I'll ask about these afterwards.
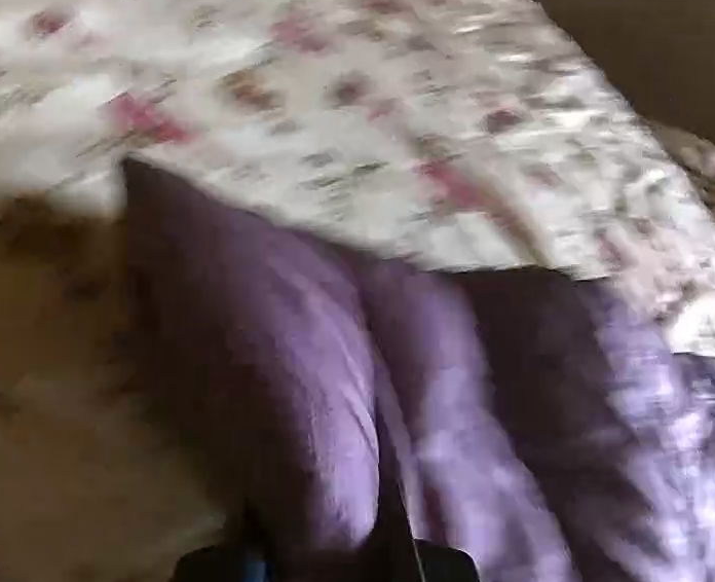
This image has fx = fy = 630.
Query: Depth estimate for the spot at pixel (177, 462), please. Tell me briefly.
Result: The depth is 0.151 m.
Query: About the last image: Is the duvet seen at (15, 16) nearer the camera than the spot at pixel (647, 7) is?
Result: yep
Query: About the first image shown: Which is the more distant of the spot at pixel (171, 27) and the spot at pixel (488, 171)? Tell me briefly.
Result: The spot at pixel (488, 171) is more distant.
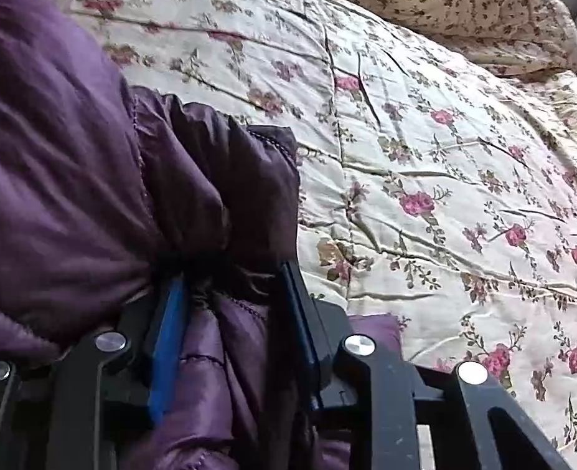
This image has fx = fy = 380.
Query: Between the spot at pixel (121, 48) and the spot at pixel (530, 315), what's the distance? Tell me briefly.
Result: I get 0.307 m.
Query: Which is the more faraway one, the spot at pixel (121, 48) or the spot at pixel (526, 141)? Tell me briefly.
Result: The spot at pixel (526, 141).
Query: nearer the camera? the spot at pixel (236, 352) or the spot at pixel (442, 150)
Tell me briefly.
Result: The spot at pixel (236, 352), by the look of it.
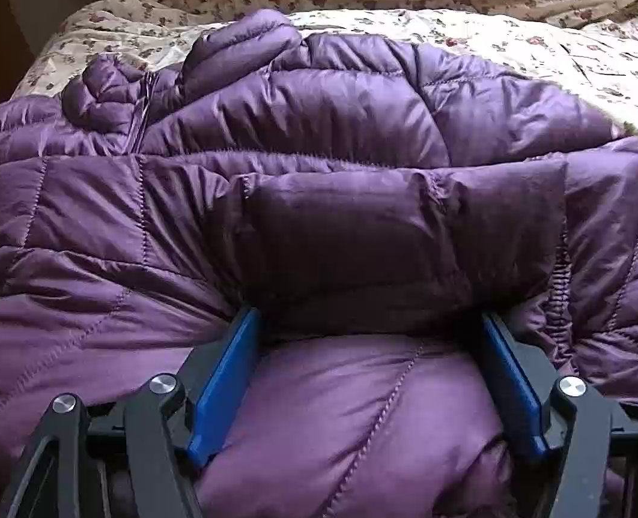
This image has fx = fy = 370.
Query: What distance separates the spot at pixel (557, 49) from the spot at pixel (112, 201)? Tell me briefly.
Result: approx 0.451 m
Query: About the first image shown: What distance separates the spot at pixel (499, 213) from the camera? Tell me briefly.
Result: Somewhere near 0.304 m.
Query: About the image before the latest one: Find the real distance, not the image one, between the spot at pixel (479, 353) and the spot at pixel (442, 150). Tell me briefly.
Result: They're about 0.148 m apart.
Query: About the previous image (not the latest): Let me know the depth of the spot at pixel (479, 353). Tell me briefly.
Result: The depth is 0.186 m.
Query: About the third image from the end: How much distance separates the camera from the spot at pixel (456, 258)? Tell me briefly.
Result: 0.272 m from the camera.
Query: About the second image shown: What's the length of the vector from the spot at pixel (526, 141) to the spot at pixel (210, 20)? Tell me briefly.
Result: 0.324 m
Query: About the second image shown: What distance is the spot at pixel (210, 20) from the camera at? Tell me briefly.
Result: 0.244 m from the camera.
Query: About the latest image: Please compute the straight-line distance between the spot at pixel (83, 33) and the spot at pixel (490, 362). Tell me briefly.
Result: Approximately 0.684 m.
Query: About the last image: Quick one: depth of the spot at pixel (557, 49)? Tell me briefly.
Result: Looks like 0.312 m.
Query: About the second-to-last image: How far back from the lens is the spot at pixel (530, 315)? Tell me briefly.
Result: The depth is 0.214 m.
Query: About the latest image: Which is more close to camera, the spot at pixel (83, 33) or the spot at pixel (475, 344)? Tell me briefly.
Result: That would be the spot at pixel (475, 344).
